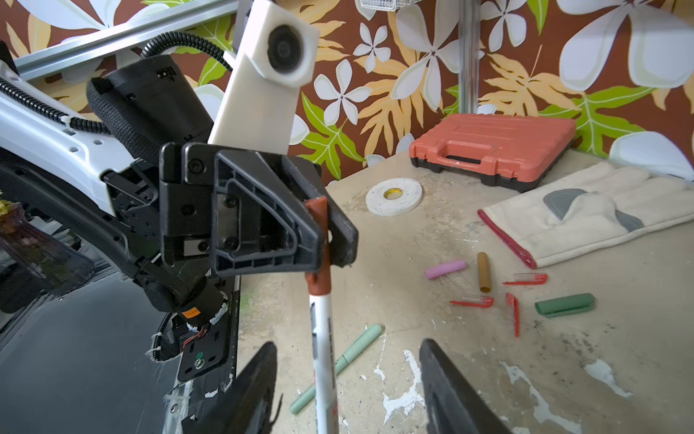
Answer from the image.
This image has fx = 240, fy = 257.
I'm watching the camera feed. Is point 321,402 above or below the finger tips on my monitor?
Below.
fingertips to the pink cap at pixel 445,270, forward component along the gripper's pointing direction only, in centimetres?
22.1
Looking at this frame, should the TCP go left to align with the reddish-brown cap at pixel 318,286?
Yes.
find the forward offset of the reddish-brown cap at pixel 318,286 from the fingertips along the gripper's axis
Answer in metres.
0.019
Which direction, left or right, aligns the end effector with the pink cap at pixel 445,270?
right
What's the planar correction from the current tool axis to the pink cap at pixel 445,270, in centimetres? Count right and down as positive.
[14.2, 13.4]
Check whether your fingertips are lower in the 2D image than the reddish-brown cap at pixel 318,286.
Yes.
